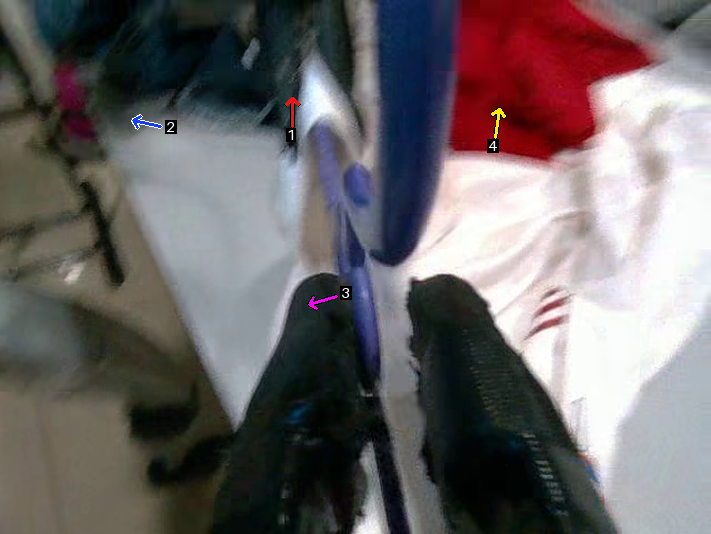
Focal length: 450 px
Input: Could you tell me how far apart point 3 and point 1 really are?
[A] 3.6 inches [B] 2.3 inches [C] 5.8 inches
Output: [A] 3.6 inches
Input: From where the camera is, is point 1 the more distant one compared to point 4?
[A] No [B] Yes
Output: [A] No
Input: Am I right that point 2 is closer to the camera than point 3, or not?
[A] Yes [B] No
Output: [B] No
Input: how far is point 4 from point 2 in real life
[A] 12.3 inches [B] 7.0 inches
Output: [A] 12.3 inches
